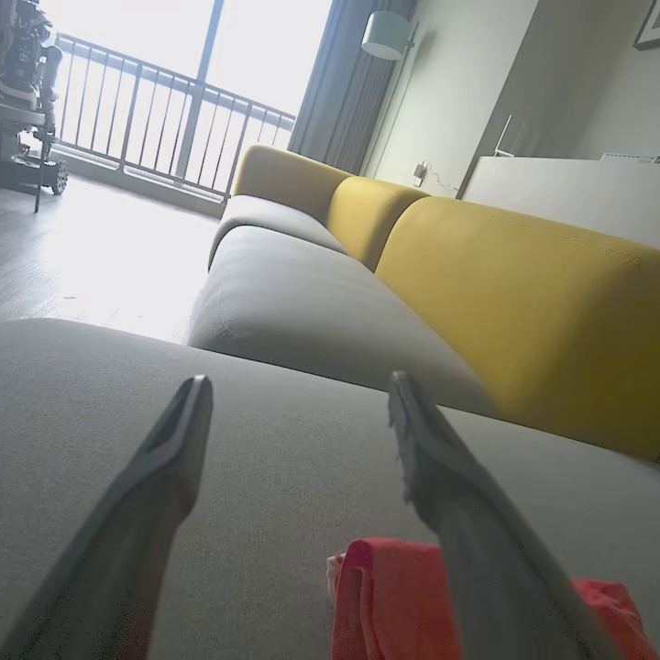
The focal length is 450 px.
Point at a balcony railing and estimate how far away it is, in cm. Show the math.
Pixel: (144, 117)
Edges: (144, 173), (179, 73)
Apparent span = sqrt((179 - 144)^2 + (173 - 73)^2) = 106 px
Physical span: about 78.6 cm
Depth = focal length * physical span / apparent span = 450 * 78.6 / 106 = 333.7 cm
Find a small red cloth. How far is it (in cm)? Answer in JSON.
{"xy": [392, 617], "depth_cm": 21.5}
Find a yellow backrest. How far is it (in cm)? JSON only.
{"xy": [584, 319], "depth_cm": 75.1}
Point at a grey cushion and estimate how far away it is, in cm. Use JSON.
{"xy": [299, 310], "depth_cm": 83.9}
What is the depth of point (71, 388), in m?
0.38
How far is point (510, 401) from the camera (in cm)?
83.6
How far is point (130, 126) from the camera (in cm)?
336.4
